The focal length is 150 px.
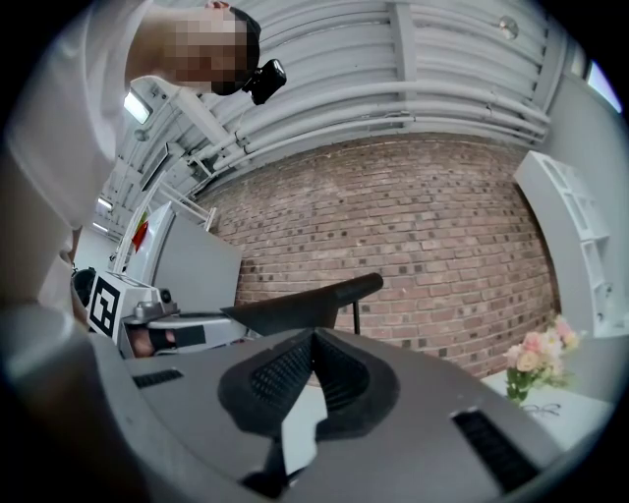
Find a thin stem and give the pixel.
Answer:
(355, 319)

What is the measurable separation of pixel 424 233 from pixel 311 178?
87.9cm

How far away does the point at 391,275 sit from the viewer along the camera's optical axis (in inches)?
26.51

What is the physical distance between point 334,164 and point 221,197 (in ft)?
4.289

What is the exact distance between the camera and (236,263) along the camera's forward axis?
2.900 feet

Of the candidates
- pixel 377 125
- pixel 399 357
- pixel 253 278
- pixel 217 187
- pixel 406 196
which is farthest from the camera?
pixel 217 187

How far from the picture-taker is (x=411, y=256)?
26.43 inches

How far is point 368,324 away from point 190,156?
2411 mm

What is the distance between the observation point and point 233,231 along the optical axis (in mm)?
1184

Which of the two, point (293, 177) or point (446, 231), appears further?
point (293, 177)

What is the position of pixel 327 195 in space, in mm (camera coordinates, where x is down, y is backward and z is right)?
(-369, -980, 83)

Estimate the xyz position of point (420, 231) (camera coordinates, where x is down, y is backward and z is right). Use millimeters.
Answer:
(-100, -698, 557)

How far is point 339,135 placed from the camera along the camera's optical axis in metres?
1.231

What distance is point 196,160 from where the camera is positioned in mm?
1257

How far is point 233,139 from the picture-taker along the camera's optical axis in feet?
3.532

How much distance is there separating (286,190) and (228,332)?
1.169 meters

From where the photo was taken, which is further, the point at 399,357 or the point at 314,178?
the point at 314,178

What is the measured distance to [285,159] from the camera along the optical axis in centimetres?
134.1
